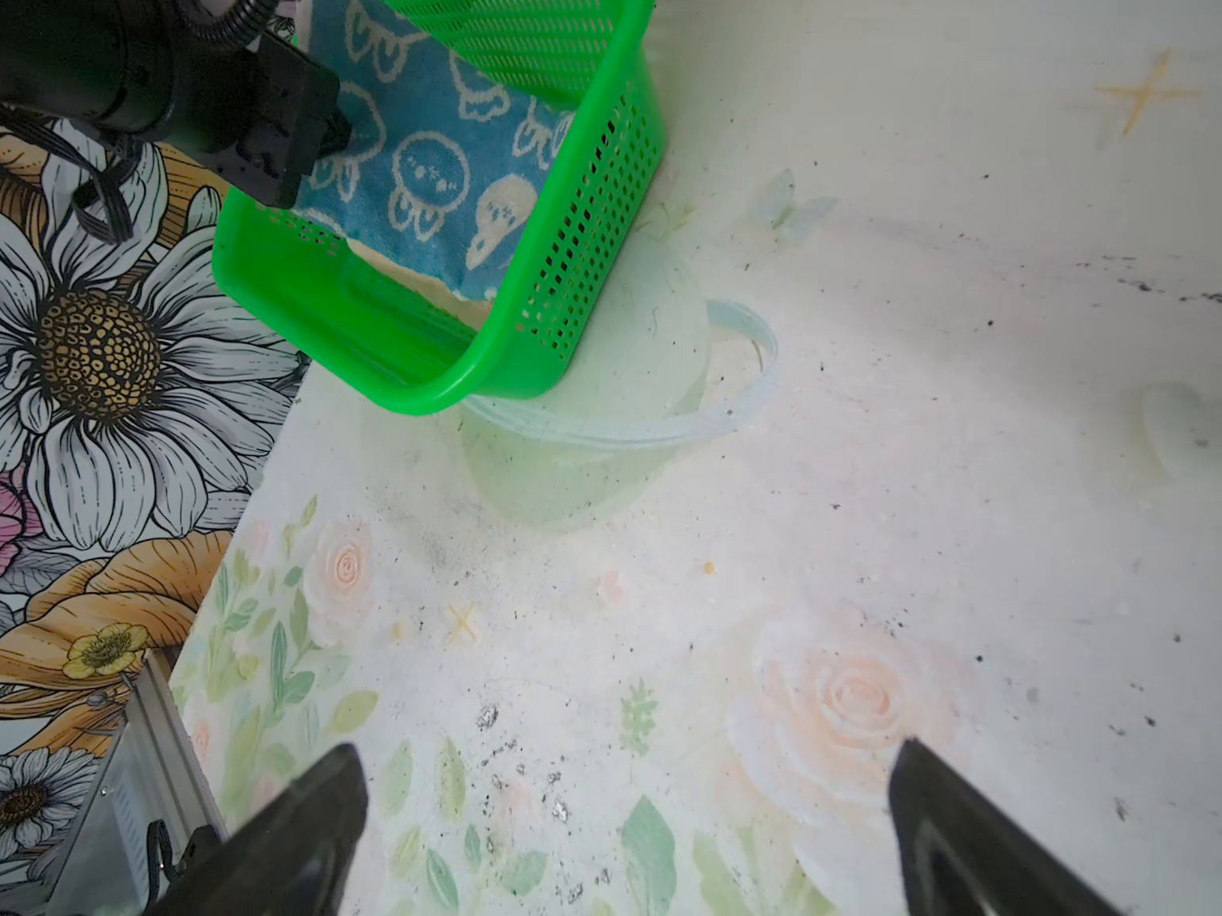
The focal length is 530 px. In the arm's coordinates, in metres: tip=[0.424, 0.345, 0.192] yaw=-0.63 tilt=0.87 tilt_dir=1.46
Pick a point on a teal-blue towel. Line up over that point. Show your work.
Teal-blue towel: pixel (439, 172)
Where the gripper would land: (819, 679)
Offset right in the image ~ -0.189 m
Offset up in the image ~ 0.280 m
Image right, in the arm's axes = (cos(yaw), sin(yaw)) = (cos(-0.63), sin(-0.63)) = (0.808, -0.589)
Image up, in the arm's axes = (-sin(yaw), cos(yaw)) = (0.589, 0.808)
Move = offset right * image right + offset up * image up = -0.189 * (0.808, -0.589) + 0.280 * (0.589, 0.808) = (0.012, 0.338) m
Goal = tip + move = (0.424, 0.345) + (0.012, 0.338) = (0.436, 0.683) m
Length of the move = sqrt(0.012**2 + 0.338**2) = 0.338 m
Lined up before moving (within 0.02 m)? 0.338 >= 0.02, so no
